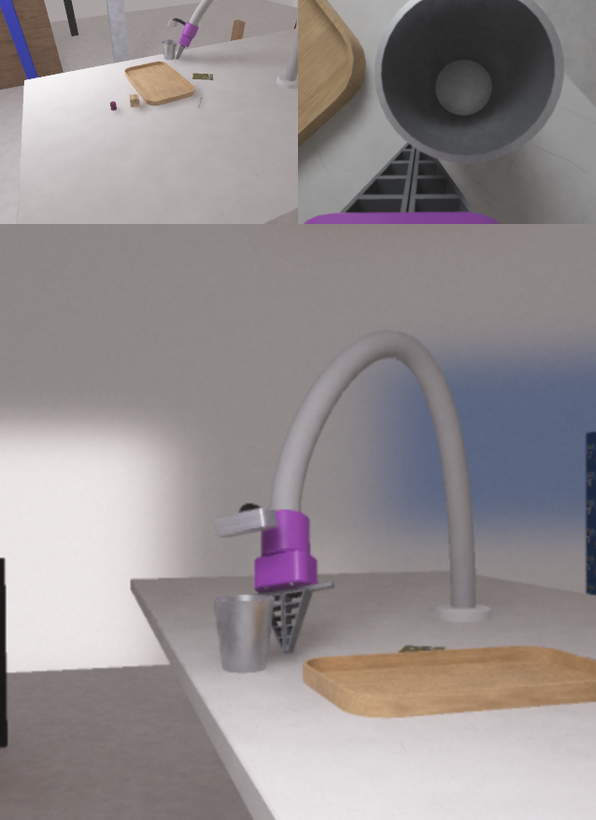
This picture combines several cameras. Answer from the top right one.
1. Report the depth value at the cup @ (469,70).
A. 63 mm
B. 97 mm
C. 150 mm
C.
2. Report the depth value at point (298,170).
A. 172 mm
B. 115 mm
A.
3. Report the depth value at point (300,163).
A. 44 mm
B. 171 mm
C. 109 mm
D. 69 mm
B.
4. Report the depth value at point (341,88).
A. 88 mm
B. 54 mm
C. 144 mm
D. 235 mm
C.
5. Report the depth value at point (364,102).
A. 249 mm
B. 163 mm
B.
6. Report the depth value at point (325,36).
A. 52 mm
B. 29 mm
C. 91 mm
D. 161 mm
D.
